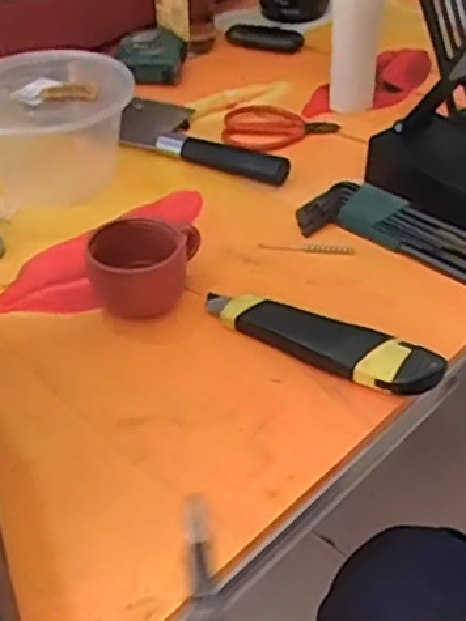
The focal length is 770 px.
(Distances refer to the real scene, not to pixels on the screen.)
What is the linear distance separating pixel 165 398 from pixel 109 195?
0.262 metres

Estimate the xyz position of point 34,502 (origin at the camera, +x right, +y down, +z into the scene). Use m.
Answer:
(-0.106, 0.103, 0.402)

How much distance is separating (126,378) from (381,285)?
0.197 m

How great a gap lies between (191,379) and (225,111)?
356mm

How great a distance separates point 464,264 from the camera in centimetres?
55.3

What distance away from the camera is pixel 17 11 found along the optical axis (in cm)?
73.1

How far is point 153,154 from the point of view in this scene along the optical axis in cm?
68.5

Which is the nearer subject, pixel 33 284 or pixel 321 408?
pixel 321 408

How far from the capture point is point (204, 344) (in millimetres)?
499

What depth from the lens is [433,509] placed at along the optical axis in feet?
3.238

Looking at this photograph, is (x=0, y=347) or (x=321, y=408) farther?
(x=0, y=347)

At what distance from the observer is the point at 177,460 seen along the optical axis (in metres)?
0.424

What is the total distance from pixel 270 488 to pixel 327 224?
253 mm

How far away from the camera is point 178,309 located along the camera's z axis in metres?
0.522

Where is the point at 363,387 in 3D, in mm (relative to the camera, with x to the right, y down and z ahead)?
(78, 47, 464)

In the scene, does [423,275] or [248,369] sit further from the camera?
[423,275]

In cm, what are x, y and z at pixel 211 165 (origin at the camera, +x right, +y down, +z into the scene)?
(-1.9, -12.3, 67.1)

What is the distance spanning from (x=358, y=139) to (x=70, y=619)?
0.504m

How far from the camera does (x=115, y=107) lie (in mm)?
622

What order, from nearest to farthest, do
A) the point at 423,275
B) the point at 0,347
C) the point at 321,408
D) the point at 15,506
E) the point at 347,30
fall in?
1. the point at 15,506
2. the point at 321,408
3. the point at 0,347
4. the point at 423,275
5. the point at 347,30

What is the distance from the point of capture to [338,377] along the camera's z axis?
47.0cm

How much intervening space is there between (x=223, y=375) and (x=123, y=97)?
0.879 ft

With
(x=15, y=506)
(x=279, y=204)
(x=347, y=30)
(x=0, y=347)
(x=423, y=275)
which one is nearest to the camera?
(x=15, y=506)
